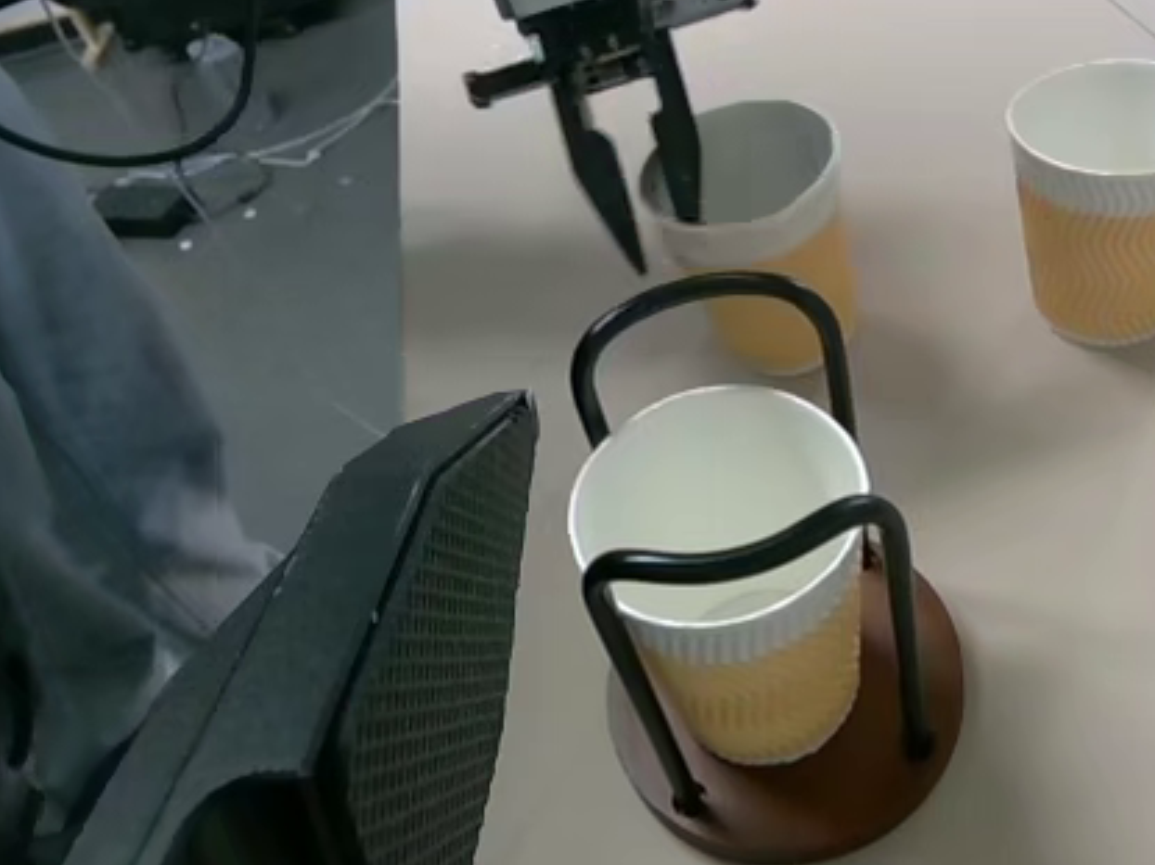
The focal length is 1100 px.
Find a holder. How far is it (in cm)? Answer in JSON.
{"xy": [811, 810], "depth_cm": 29.4}
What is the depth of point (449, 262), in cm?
52.1
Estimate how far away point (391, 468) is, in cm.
8.0
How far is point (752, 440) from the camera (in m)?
0.28
